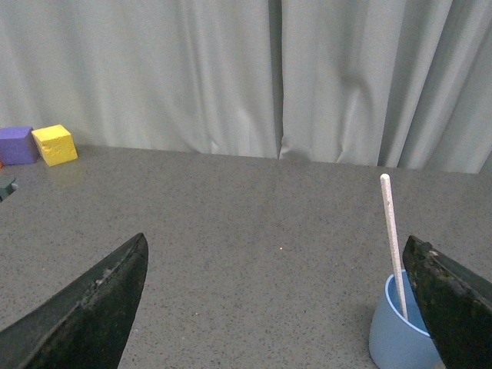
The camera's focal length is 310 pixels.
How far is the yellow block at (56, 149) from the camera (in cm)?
65.2
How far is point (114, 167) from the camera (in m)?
0.655
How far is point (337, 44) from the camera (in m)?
0.588
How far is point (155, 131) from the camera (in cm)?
70.1
